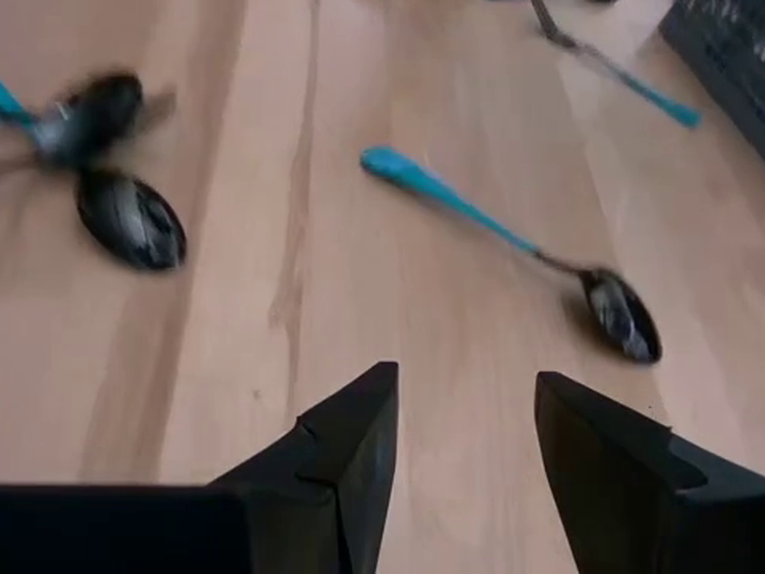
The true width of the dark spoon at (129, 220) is 3 centimeters.
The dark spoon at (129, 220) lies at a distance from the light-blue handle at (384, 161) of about 13 centimeters.
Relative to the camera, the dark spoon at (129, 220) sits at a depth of 22 centimeters.
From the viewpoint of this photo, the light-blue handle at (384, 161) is 29 centimeters away.
